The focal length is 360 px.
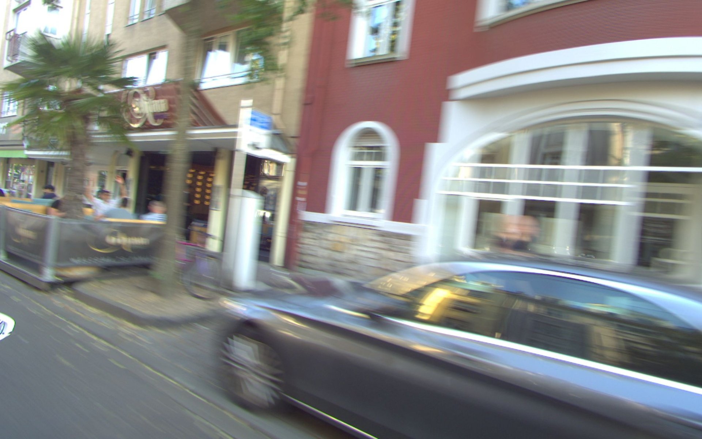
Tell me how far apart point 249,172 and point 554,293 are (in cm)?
1231

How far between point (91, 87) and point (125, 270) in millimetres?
3084

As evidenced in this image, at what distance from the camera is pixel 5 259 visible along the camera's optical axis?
6179mm

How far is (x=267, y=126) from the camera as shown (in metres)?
6.50

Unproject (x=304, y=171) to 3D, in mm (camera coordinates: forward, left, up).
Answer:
(8695, 1174, 1347)

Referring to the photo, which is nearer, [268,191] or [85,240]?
[85,240]

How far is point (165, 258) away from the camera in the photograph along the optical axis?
16.8 feet

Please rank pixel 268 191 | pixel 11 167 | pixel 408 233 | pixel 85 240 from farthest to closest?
pixel 268 191
pixel 11 167
pixel 408 233
pixel 85 240

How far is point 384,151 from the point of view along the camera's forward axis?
26.5ft

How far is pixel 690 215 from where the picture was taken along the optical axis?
6.15m

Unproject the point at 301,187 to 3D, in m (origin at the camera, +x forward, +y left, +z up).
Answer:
(8.64, 1.21, 0.96)

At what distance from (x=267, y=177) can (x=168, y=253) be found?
30633mm

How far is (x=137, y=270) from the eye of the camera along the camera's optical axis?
6505mm

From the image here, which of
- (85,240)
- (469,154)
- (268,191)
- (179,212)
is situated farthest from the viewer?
(268,191)

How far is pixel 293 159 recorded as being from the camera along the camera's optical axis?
9107mm

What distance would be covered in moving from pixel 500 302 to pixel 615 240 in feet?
16.3

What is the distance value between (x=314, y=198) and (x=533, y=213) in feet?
43.6

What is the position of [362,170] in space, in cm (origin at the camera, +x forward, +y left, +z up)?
(897, -25, 140)

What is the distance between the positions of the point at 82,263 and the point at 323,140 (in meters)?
5.32

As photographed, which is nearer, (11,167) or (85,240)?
(85,240)

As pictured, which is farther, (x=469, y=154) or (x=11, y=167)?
(x=11, y=167)

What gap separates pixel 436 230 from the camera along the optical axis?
712 cm

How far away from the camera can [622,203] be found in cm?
561
